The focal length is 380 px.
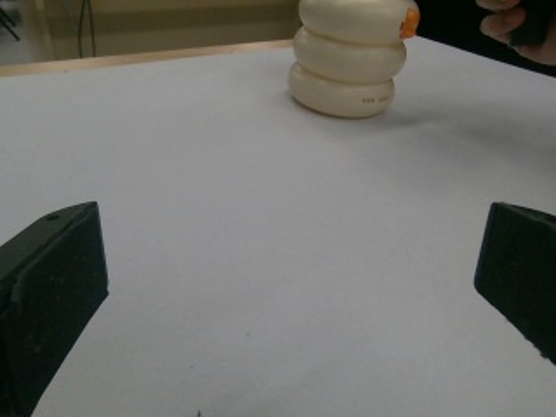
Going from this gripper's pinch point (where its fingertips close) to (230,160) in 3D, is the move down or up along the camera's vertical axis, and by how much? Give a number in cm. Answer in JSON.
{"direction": "up", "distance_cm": 4.2}

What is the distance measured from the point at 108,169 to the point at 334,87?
0.203 metres

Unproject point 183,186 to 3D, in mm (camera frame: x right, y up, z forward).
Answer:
(-60, 14, 236)

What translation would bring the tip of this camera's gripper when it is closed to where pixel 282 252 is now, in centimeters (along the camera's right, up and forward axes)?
(0.1, -1.6, 8.8)

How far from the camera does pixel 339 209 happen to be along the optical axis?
0.790 ft

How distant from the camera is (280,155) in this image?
11.24 inches

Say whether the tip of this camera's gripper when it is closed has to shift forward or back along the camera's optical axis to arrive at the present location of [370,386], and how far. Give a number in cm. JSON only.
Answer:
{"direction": "forward", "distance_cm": 3.6}

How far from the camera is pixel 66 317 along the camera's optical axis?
0.072 metres

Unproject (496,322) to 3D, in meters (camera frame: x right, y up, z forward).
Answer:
(0.103, -0.054, 0.186)

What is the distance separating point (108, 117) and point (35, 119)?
5.4 cm

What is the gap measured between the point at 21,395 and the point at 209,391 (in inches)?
3.53

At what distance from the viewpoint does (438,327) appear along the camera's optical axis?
7.02 inches

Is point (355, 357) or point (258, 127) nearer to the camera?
point (355, 357)

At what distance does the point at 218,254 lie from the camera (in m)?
0.194

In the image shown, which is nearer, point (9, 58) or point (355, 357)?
point (355, 357)

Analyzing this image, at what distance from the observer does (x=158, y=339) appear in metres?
0.151

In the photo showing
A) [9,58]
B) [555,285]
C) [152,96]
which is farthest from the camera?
[9,58]

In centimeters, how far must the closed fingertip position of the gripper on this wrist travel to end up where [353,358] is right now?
7.7

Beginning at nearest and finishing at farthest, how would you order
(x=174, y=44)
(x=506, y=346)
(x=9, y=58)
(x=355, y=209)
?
(x=506, y=346)
(x=355, y=209)
(x=174, y=44)
(x=9, y=58)

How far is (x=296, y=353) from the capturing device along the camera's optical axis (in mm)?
156

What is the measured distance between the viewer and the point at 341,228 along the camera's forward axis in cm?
22.6

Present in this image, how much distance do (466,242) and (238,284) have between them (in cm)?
14.1

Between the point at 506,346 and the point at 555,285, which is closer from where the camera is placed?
the point at 555,285

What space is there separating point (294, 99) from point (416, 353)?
10.88 inches

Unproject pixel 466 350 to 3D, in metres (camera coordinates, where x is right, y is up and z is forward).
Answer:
(0.082, -0.062, 0.171)

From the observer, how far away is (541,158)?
0.343 meters

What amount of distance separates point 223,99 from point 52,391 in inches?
11.24
